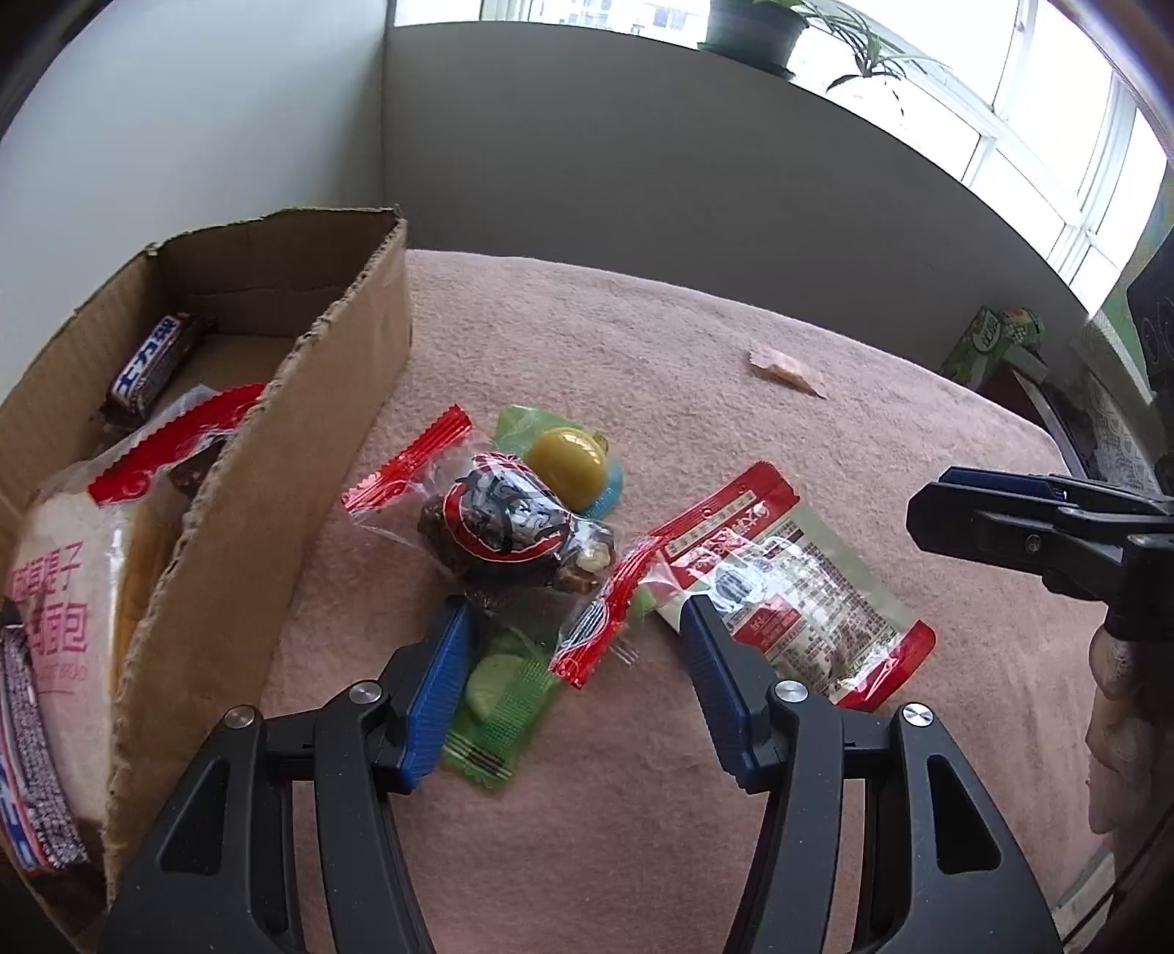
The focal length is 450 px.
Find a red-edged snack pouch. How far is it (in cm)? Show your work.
Pixel: (454, 498)
Opposite edges: (447, 569), (529, 468)
Size in pixels = √((529 - 447)² + (569 - 468)²) = 130 px
Actual size ≈ 3.4 cm
Distance = focal length × actual size / size in pixels = 450 × 3.4 / 130 = 11.8 cm
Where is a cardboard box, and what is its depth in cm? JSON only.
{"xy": [303, 293], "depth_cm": 15.9}
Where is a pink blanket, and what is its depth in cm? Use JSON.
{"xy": [617, 842], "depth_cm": 8.8}
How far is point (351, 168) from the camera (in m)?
0.425
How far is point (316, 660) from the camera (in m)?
0.103
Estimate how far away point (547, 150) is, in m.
0.496
